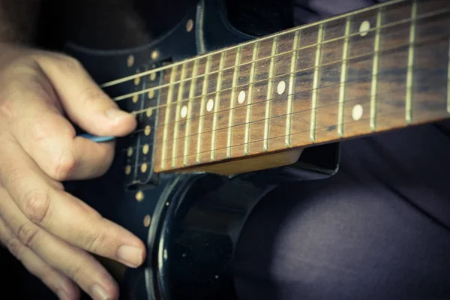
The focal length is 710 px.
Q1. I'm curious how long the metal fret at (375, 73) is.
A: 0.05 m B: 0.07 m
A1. A

